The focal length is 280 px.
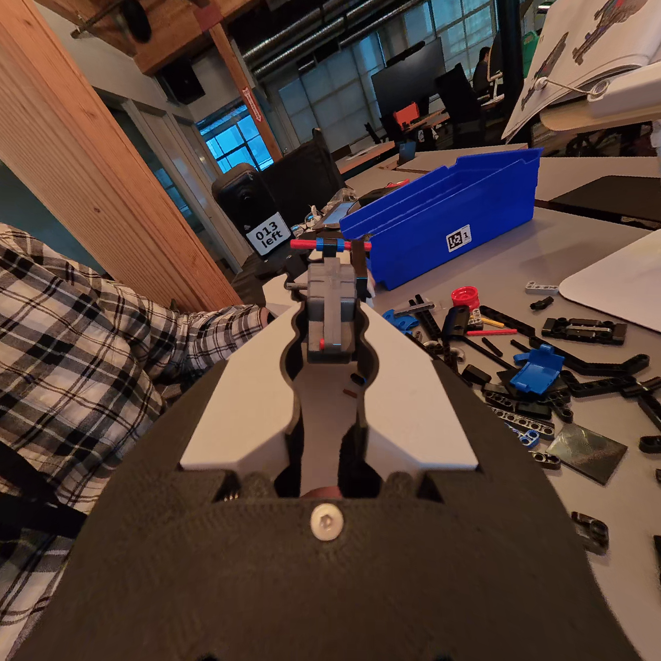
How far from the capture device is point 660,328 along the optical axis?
0.228 m

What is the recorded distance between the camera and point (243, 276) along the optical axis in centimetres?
418.6

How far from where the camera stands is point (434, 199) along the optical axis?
23.43 inches

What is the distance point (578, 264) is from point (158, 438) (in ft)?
1.453

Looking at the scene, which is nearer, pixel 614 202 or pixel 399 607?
pixel 399 607

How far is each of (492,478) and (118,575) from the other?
0.231 ft

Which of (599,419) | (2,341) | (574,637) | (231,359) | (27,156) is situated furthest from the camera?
(27,156)

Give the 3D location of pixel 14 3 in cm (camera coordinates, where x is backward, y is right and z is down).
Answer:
(-50.0, -57.0, -59.0)

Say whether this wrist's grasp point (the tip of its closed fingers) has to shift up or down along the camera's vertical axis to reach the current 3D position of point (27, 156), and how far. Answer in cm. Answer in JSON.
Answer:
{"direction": "up", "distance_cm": 32.4}

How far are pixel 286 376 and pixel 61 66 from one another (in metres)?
0.877

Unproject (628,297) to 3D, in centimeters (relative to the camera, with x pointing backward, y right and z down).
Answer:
(-26.3, 28.2, -3.1)

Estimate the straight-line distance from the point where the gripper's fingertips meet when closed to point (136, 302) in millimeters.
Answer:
384

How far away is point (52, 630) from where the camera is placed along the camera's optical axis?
0.041m

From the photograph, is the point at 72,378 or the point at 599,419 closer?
the point at 599,419

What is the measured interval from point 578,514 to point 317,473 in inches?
7.39

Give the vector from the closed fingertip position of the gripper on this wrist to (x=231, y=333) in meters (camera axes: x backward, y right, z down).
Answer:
(-0.275, -0.154, 0.019)

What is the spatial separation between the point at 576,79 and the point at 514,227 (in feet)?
0.840

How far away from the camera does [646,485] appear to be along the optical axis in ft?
0.538

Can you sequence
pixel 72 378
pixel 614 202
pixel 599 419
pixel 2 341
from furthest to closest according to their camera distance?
pixel 614 202
pixel 72 378
pixel 2 341
pixel 599 419

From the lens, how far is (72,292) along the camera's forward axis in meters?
0.322

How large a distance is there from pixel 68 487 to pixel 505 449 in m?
0.335

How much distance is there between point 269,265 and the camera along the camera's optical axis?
271mm

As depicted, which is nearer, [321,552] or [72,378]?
[321,552]

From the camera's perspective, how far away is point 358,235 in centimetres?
61.0

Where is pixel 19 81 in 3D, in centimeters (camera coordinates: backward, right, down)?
(-48.5, -54.4, -43.6)

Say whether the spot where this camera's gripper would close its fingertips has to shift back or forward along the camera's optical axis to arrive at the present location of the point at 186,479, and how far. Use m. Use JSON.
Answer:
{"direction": "back", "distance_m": 0.093}

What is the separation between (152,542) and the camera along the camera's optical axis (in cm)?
4.7
